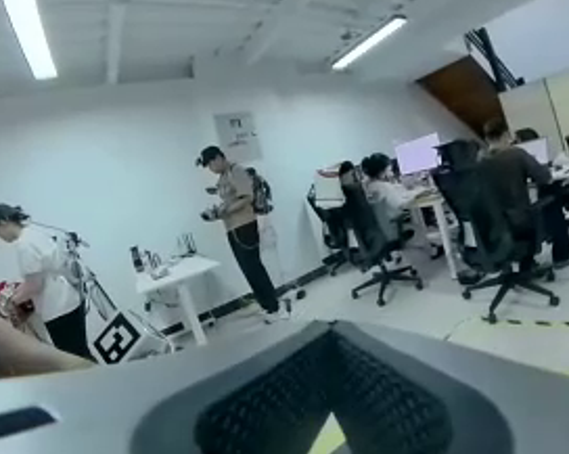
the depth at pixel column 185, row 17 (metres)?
About 2.541 metres

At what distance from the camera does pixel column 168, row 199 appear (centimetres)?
About 326.3 centimetres

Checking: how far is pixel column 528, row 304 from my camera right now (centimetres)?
About 165.0 centimetres

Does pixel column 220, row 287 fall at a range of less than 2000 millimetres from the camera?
No

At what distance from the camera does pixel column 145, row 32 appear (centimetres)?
About 260.8 centimetres

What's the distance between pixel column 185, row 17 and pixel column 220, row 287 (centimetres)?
About 276.1 centimetres

